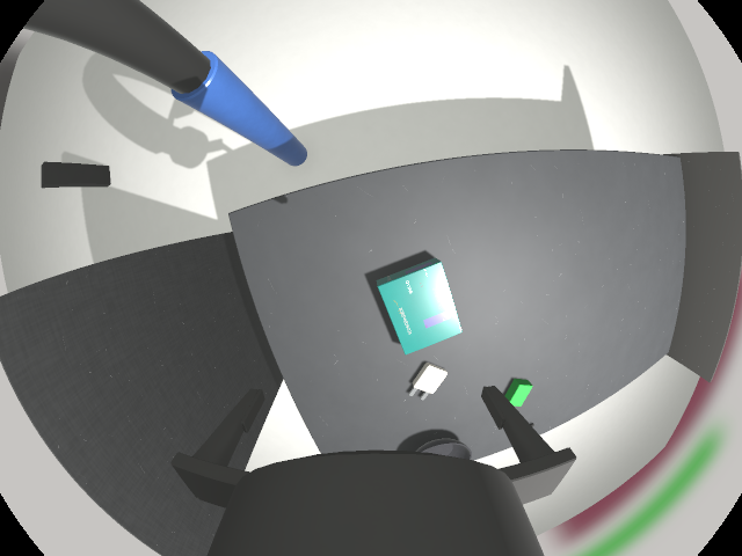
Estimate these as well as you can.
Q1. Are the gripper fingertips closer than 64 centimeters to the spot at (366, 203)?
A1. yes

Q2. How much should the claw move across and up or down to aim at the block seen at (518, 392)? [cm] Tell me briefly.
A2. Go 25.6 centimeters right and 20.8 centimeters down.

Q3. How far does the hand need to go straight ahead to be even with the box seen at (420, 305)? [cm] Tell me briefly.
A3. 22.0 centimeters from the fingertips.

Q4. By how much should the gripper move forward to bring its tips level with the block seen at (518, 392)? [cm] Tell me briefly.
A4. 23.2 centimeters along the approach axis.

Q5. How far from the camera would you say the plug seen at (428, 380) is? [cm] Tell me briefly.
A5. Looks like 38.0 centimeters.

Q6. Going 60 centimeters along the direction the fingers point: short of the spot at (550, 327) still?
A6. no

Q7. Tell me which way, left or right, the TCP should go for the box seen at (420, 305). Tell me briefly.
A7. I'd say right.

